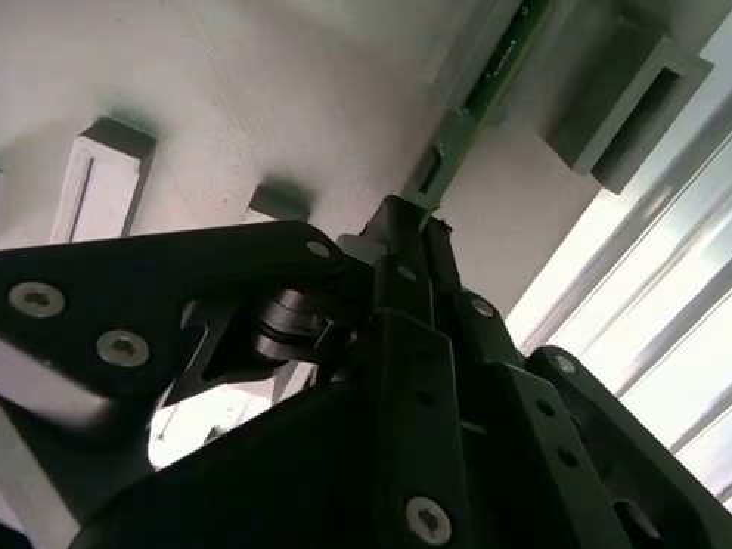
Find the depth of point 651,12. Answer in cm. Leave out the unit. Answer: 14.5
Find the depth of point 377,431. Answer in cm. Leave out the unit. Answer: 7.3
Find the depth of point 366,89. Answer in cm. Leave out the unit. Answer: 15.4
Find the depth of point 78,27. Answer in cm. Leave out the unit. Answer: 14.6
